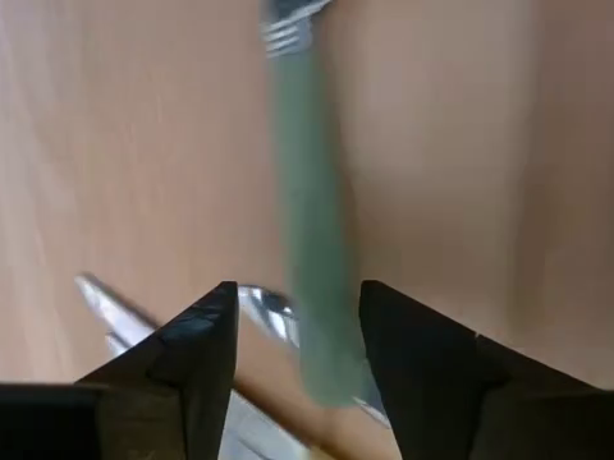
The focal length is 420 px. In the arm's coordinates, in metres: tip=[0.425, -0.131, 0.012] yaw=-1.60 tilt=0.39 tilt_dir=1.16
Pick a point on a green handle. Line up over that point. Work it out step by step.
Green handle: pixel (307, 230)
Where the gripper would land: (312, 290)
Offset right in the image ≈ -0.002 m
Offset up in the image ≈ 0.018 m
Image right, in the arm's axes = (cos(yaw), sin(yaw)) = (cos(-1.60), sin(-1.60)) = (-0.029, -1.000)
Image up, in the arm's axes = (-sin(yaw), cos(yaw)) = (1.000, -0.029)
Move = offset right * image right + offset up * image up = -0.002 * (-0.029, -1.000) + 0.018 * (1.000, -0.029) = (0.018, 0.001) m
Target = tip + move = (0.425, -0.131) + (0.018, 0.001) = (0.443, -0.130) m
Distance to move = sqrt(0.018^2 + 0.001^2) = 0.018 m
Lined up already (within 0.02 m)? 0.018 < 0.02, so yes
